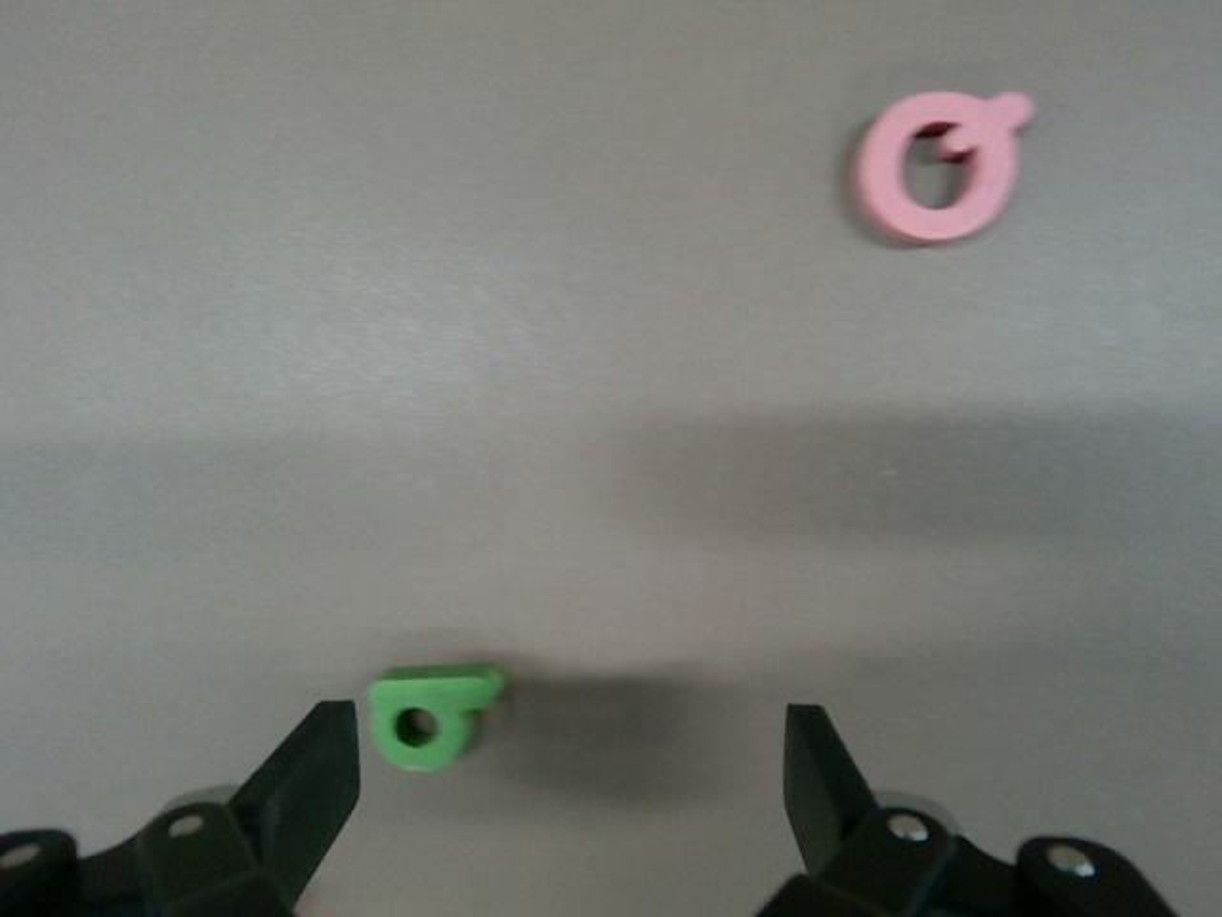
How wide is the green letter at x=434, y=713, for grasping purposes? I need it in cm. 2.7 cm
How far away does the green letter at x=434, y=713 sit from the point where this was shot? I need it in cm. 18.4 cm
